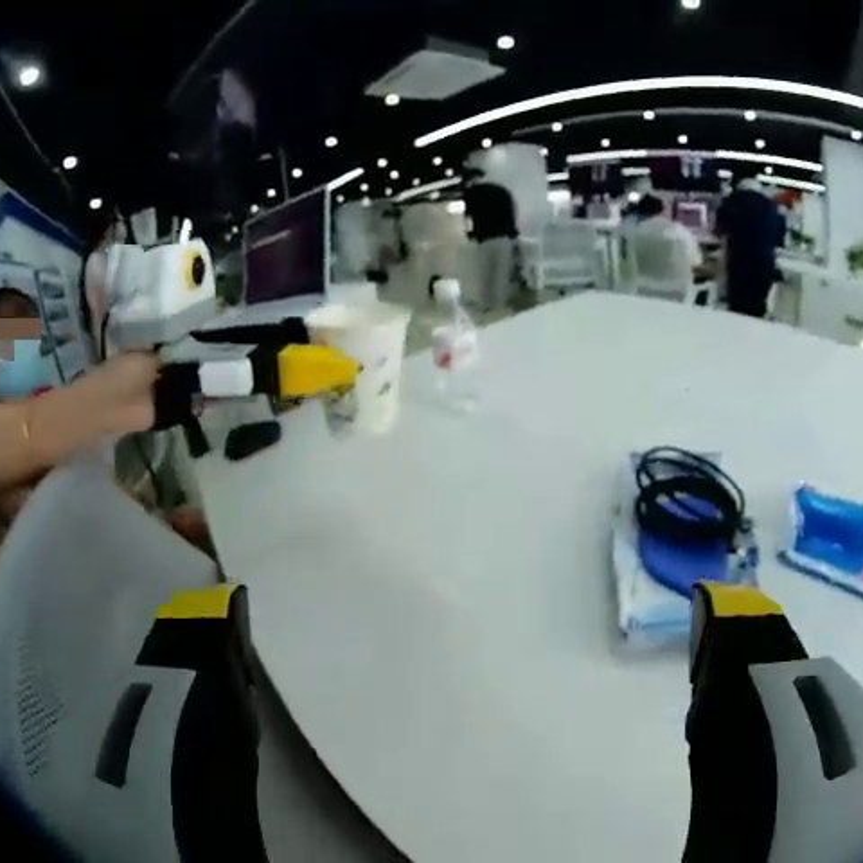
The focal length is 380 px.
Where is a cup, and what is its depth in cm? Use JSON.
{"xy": [371, 331], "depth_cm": 21.5}
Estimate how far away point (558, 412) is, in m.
0.485
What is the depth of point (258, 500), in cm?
39.4
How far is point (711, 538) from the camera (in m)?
0.241
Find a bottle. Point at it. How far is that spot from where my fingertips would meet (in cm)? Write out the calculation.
Where the fingertips would meet: pixel (499, 579), depth ≈ 12.8 cm
Bottle: pixel (453, 337), depth ≈ 47.3 cm
Ahead = object depth - fingertip depth = 47.3 - 12.8 = 34.5 cm
Right of the fingertips ≈ -2.9 cm
Down from the fingertips ≈ -16.4 cm
Total distance = sqrt(ahead^2 + right^2 + down^2) = sqrt(34.5^2 + (-2.9)^2 + (-16.4)^2) = 38.3 cm
